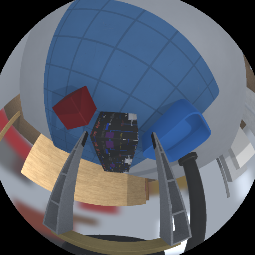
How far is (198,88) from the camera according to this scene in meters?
0.106

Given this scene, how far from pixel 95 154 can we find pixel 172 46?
1.065 ft

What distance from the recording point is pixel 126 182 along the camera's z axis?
0.702 m

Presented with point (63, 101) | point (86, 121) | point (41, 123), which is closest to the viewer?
point (63, 101)

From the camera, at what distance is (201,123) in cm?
15.7

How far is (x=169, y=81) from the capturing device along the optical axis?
0.353 ft

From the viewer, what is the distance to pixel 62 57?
7.4 cm

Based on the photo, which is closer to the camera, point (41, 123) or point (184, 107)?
point (184, 107)

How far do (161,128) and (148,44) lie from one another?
0.438 feet

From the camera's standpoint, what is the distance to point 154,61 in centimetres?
8.9

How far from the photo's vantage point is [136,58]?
0.290 ft

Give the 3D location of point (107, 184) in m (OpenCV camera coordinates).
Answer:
(-0.158, 0.453, 0.569)

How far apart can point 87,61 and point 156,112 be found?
0.464 ft

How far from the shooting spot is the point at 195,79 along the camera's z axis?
0.096 meters

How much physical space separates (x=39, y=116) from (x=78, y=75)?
19.4 cm

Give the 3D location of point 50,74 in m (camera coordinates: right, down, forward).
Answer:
(-0.140, -0.097, 0.088)

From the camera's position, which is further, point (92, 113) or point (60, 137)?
point (60, 137)

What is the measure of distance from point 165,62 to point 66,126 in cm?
17.7

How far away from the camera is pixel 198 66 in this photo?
0.080 m

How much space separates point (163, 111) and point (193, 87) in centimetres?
7.3

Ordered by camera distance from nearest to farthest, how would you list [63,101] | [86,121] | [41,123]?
[63,101]
[86,121]
[41,123]

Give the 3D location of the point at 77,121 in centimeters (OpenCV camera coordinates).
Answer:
(-6.9, -0.8, 10.6)
